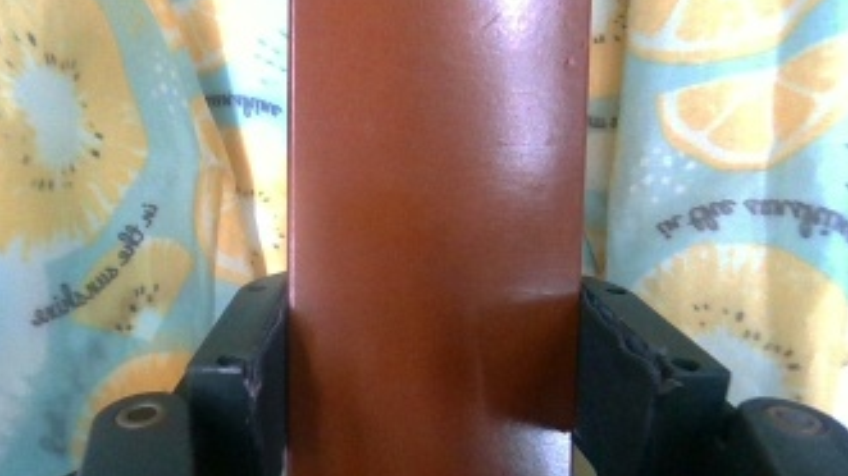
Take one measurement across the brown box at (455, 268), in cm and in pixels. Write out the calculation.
True size ≈ 4.3 cm
Edge pixels: (290, 268), (580, 268)
Size in the image = 580 − 290 = 290 px
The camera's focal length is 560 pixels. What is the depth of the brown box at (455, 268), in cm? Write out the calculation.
Distance from the camera = focal length × true size / size in the image = 560 × 4.3 / 290 = 8.3 cm
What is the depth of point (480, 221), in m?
0.082
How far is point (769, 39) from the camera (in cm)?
10.2
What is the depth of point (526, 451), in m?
0.082
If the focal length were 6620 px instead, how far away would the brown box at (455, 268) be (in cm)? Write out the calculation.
Distance from the camera = focal length × true size / size in the image = 6620 × 4.3 / 290 = 98.2 cm
